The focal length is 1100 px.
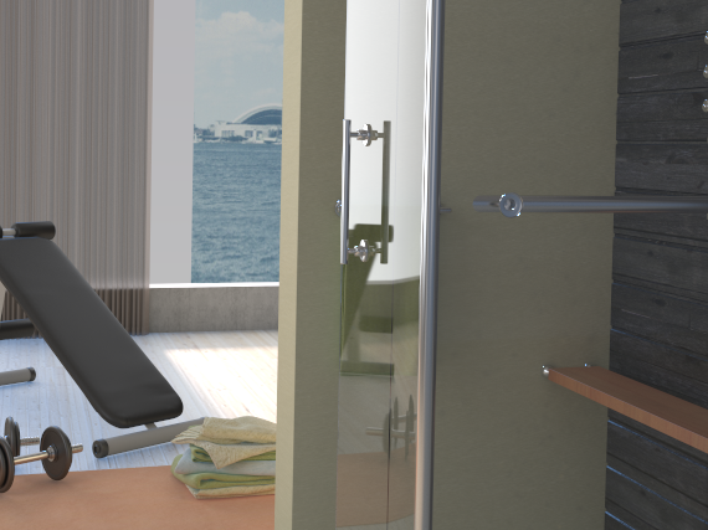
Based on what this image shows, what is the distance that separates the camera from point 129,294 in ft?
20.7

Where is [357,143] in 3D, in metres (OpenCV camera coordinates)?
(0.01, -0.26, 2.33)

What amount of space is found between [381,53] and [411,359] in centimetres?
61

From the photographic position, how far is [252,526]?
3.25 meters

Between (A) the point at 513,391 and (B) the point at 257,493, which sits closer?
(A) the point at 513,391

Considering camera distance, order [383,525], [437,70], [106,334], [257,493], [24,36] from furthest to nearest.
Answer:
[24,36]
[106,334]
[257,493]
[383,525]
[437,70]

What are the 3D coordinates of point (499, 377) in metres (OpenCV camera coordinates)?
(0.26, 0.20, 2.00)

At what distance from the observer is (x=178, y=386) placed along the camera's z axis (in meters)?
5.06

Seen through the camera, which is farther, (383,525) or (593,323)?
(383,525)

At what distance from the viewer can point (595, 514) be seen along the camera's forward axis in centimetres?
209

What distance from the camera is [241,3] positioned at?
36.3 metres

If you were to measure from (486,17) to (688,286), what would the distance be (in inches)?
25.5

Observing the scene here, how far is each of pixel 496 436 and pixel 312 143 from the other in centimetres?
101

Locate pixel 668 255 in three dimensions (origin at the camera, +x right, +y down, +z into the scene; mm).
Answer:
(595, -19, 2076)

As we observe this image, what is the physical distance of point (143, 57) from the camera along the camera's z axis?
6.18 m

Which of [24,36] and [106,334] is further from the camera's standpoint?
[24,36]

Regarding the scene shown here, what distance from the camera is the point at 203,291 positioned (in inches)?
256

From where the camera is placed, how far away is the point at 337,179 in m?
2.76

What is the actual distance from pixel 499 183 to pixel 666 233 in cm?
36

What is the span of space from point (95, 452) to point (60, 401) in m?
0.91

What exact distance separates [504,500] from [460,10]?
888 millimetres

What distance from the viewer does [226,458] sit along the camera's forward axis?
11.4 feet

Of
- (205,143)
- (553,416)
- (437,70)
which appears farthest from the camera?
(205,143)
